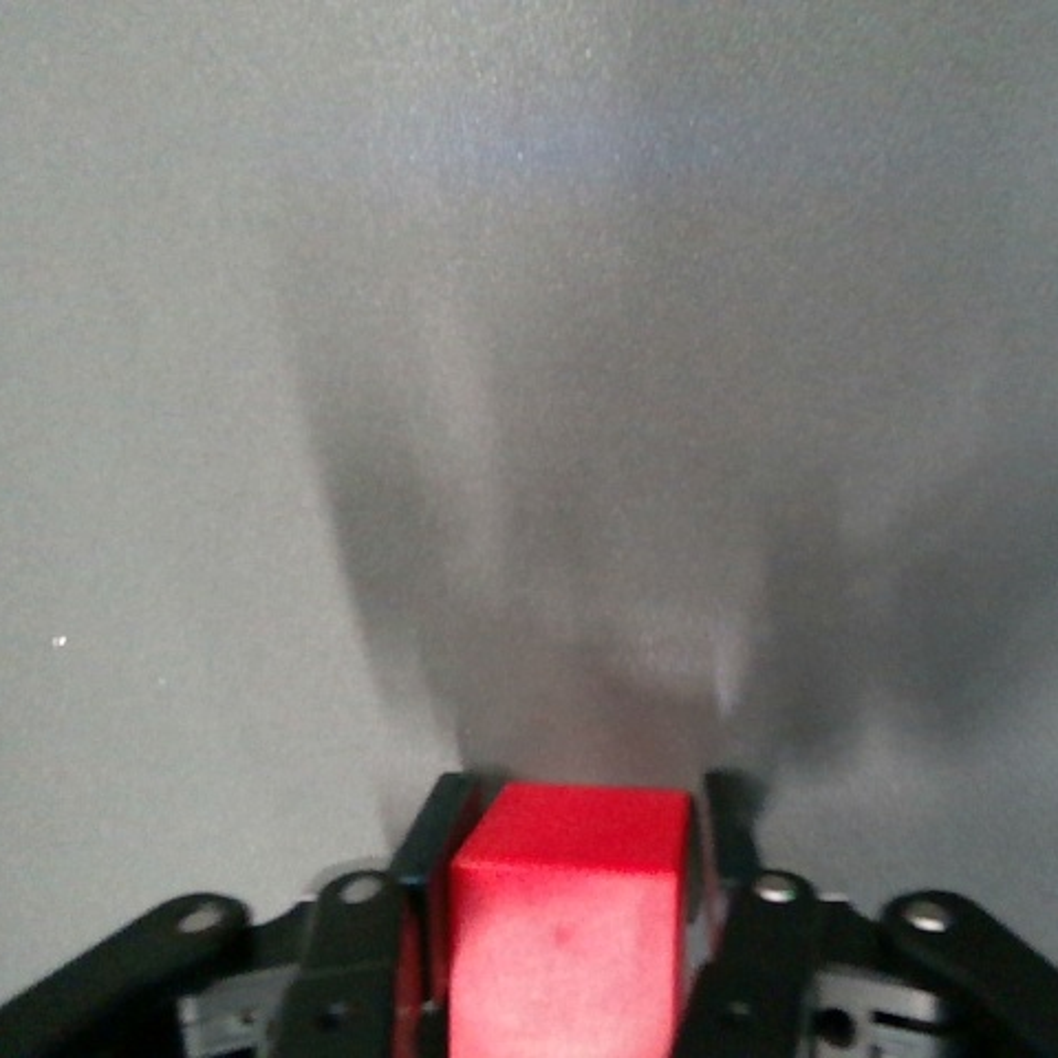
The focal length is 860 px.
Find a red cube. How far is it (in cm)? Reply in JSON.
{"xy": [567, 876], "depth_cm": 13.1}
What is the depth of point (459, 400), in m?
0.142
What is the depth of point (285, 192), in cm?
13.6
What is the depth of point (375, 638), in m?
0.154
